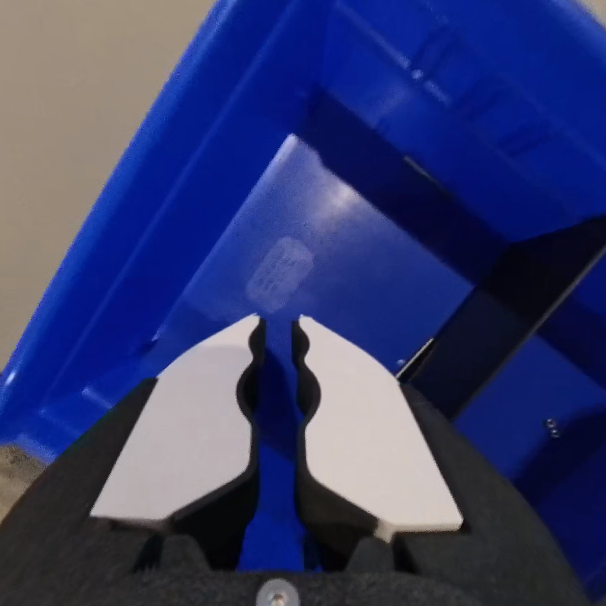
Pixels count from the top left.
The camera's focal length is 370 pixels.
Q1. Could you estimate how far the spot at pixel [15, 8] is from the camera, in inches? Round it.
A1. Maybe 8 in.

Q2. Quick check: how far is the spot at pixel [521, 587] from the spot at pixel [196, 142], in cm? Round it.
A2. ~15 cm

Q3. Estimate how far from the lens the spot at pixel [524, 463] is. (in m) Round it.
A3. Estimated at 0.23 m.

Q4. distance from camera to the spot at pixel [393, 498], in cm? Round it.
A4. About 6 cm from the camera.

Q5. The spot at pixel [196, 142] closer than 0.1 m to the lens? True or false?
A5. false

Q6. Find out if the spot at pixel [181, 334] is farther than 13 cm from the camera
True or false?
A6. true

